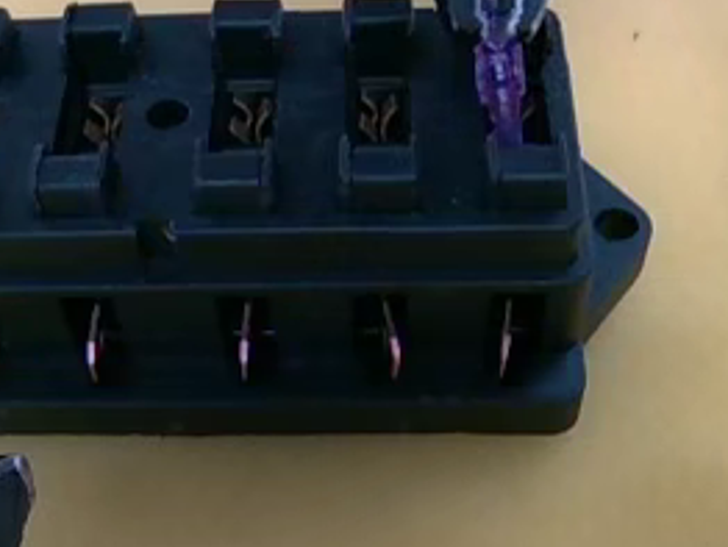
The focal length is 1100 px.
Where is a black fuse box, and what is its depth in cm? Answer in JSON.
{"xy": [248, 215], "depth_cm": 11.2}
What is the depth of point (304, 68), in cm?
12.5
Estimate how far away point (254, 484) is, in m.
0.128
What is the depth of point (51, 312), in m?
0.121
